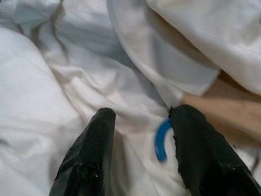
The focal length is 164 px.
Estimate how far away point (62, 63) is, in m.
0.13
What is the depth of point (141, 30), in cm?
10.2
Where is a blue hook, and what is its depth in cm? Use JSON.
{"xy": [161, 141], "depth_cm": 10.2}
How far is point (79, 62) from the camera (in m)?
0.14
